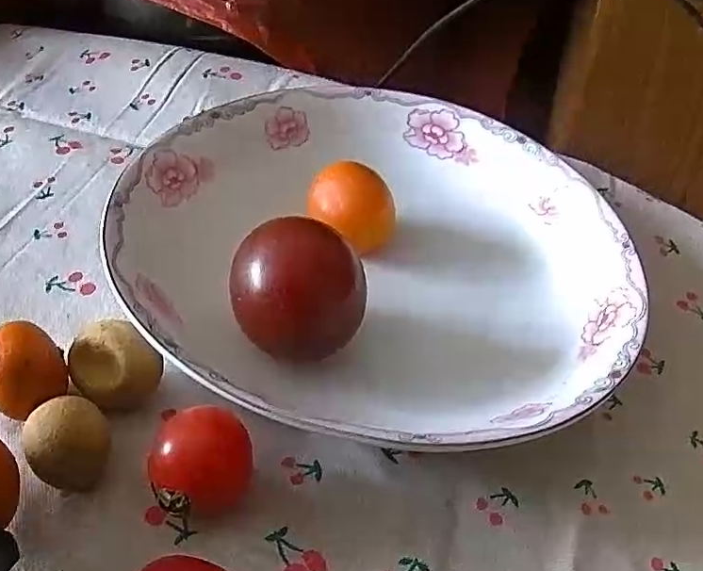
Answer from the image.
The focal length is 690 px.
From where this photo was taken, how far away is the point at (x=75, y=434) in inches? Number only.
6.8
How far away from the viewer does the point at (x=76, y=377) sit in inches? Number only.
7.5
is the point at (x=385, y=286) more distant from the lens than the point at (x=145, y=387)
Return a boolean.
true
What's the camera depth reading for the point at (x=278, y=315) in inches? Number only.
7.7
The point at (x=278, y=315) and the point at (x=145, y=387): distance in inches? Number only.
1.7
